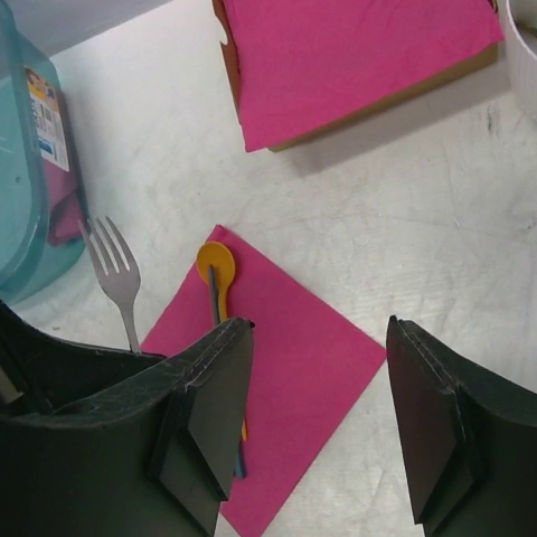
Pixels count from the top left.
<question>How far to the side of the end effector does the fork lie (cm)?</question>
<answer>It comes to 12.5 cm to the left.</answer>
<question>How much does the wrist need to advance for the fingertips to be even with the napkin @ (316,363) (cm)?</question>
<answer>I'd say 9.4 cm.</answer>
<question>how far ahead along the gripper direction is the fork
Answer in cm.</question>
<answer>9.2 cm or so.</answer>
